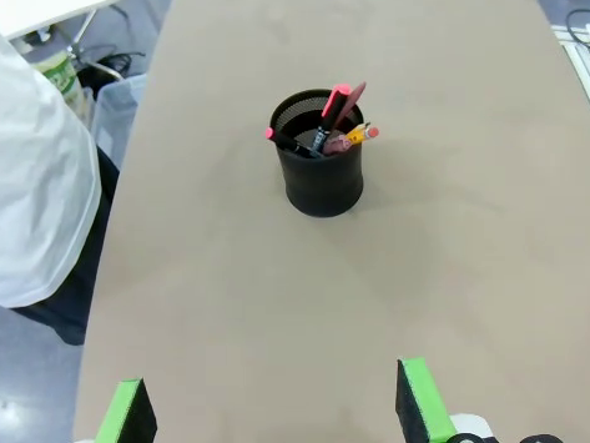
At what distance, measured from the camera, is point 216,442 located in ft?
1.226

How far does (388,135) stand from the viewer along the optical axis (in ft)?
1.652

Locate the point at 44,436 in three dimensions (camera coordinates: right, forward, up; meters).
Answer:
(-0.892, 1.309, -0.758)

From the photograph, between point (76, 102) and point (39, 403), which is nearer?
point (39, 403)

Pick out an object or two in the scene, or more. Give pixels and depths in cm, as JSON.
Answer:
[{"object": "holder", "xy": [322, 155], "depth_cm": 41.0}, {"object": "reddish-pink pen", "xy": [336, 107], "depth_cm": 39.0}]

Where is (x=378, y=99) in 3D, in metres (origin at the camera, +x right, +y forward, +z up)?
(0.102, 0.530, 0.148)

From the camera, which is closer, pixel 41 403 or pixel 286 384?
pixel 286 384

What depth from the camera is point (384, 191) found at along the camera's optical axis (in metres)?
0.471

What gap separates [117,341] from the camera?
0.432m

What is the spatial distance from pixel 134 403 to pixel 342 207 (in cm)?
34.5

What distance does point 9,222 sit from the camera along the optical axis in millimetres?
504

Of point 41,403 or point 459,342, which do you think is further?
point 41,403

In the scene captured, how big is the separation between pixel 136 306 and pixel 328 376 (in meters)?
0.211

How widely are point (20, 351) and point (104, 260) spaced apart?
1.378 meters

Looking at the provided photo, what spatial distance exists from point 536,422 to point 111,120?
6.169 ft

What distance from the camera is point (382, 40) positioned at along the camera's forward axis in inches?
22.75

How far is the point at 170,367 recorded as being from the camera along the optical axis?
412 millimetres

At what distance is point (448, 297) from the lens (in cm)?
40.9
